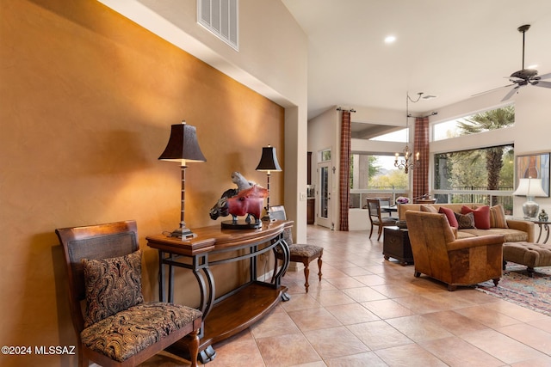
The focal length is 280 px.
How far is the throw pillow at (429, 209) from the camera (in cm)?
504.7
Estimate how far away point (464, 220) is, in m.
5.19
